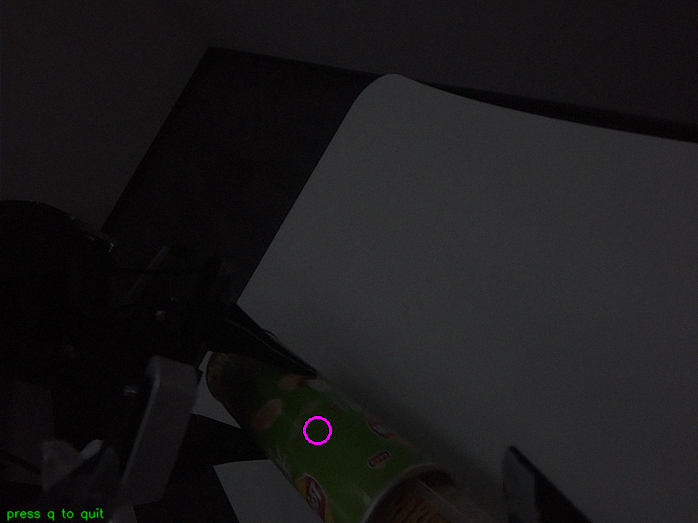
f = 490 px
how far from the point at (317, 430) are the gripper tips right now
approx. 7.5 in
